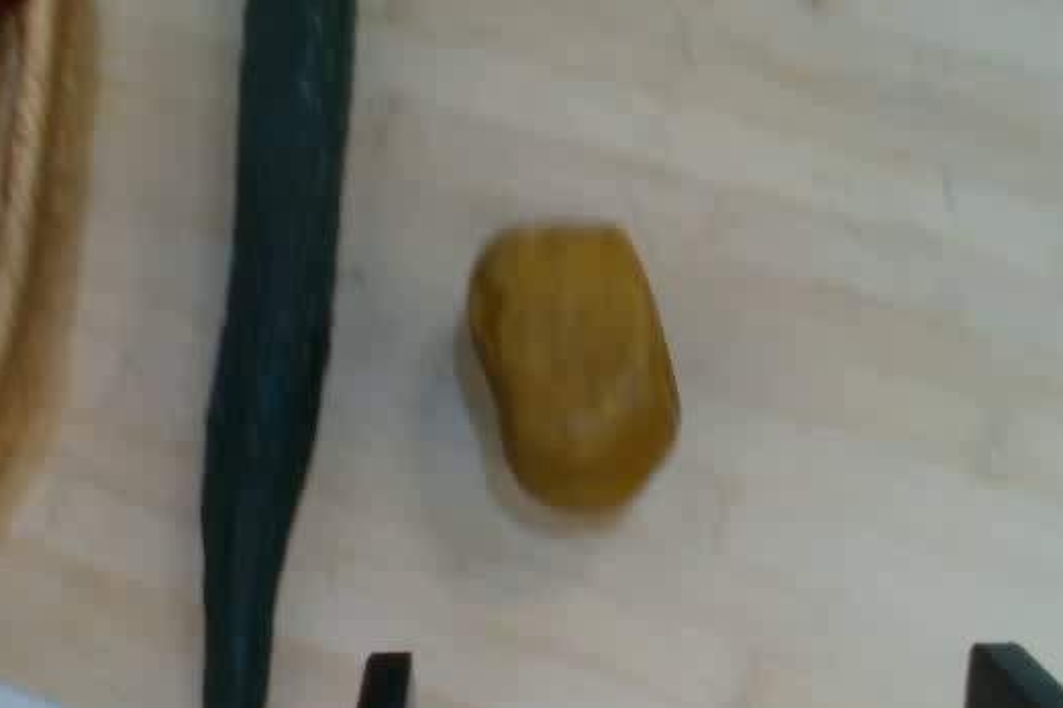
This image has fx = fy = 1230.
Query: Starting from the middle of the photo, should the arm slide left or right to avoid the cucumber?
1: right
2: left
Result: 1
Query: Which direction, left or right as seen by the camera, moves the cucumber horizontally farther from the potato?
1: left
2: right
Result: 1
